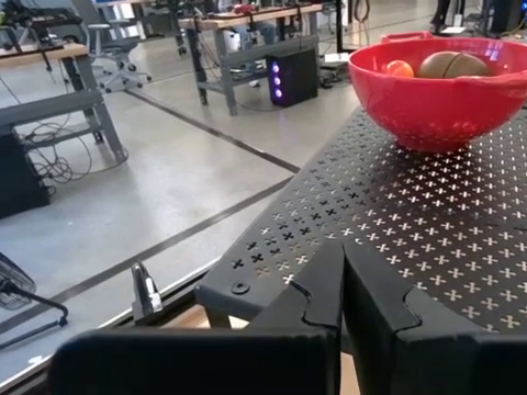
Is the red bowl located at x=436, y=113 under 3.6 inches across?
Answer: No
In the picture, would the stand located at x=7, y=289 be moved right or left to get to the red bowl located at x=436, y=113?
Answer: Right
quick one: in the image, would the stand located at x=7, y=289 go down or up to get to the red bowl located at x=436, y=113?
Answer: Up
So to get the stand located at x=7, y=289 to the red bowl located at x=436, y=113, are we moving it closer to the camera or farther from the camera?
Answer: Closer
